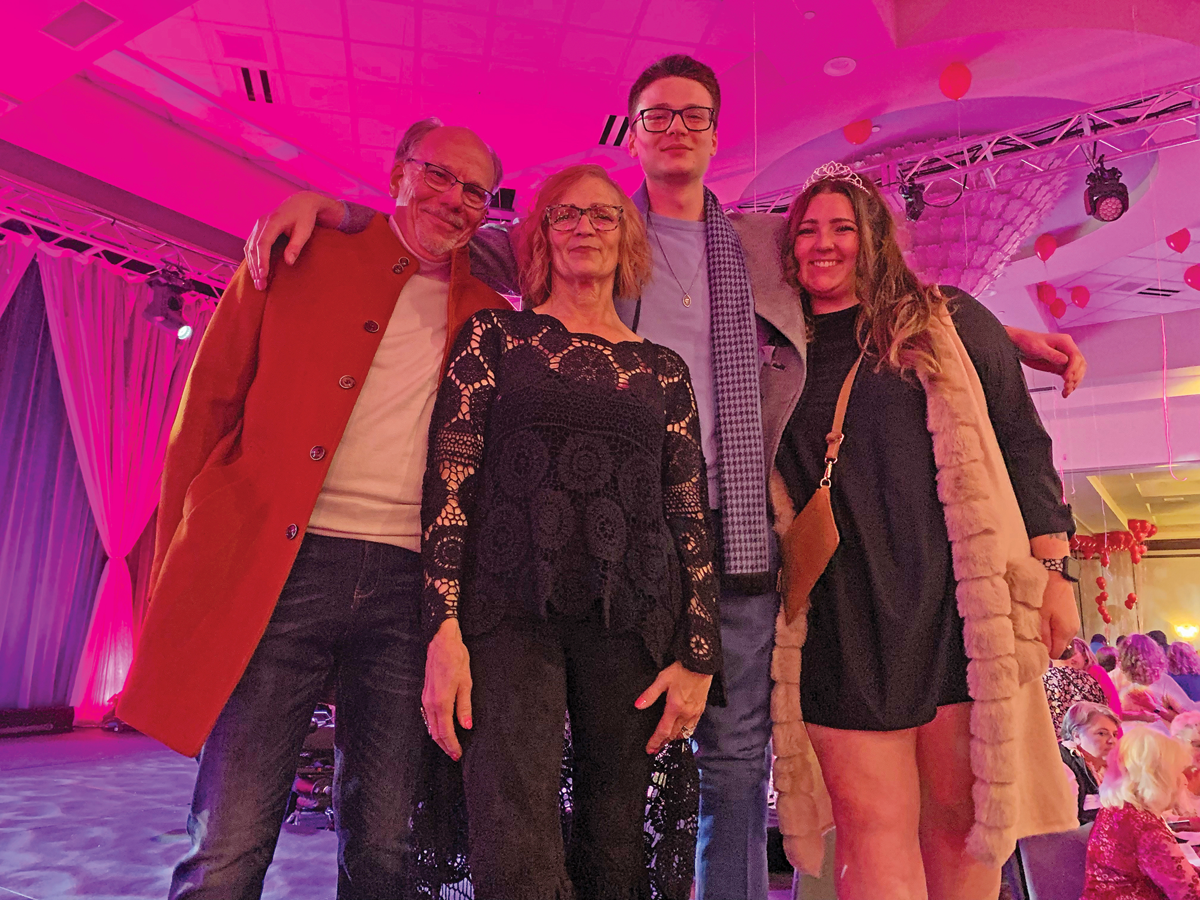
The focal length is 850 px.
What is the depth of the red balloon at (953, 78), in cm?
520.3
